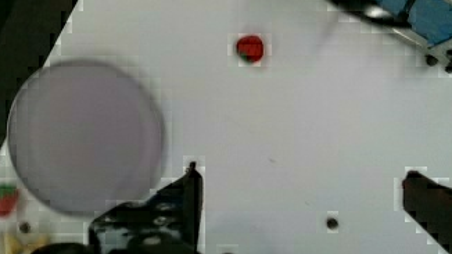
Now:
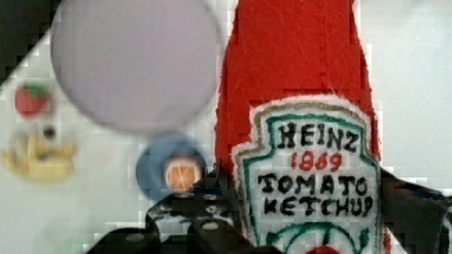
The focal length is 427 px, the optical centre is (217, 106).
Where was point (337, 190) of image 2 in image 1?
out of view
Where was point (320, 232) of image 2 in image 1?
out of view
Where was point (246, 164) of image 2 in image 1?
out of view
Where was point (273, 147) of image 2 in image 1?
out of view
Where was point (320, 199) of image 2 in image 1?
out of view
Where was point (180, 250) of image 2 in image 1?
on the gripper
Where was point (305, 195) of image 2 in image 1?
out of view
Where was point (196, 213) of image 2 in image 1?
on the gripper
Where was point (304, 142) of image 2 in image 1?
out of view
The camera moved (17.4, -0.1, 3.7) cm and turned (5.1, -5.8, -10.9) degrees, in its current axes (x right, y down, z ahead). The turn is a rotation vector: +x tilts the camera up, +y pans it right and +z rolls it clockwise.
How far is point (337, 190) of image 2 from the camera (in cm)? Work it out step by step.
In image 1: out of view, so can't triangulate
Depth ≈ 14.3 cm
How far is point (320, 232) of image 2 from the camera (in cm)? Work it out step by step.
In image 1: out of view, so can't triangulate
Depth ≈ 14.2 cm
